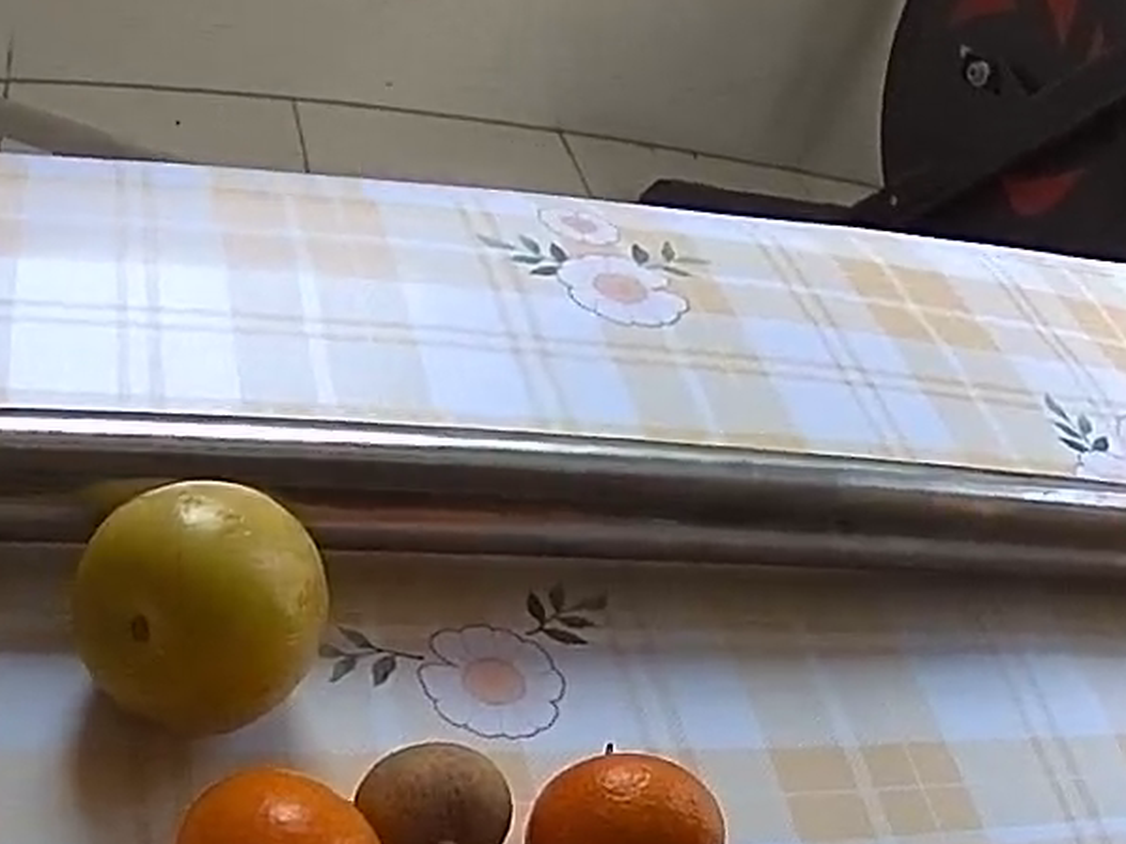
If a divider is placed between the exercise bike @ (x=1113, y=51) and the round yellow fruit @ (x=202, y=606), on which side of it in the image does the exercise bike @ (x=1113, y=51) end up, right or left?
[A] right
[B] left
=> [A]
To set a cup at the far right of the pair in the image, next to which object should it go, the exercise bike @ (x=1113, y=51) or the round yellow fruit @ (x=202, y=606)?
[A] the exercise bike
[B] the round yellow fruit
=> [A]
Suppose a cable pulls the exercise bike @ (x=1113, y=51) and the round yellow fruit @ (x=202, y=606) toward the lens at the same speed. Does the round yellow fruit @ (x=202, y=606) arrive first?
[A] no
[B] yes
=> [B]
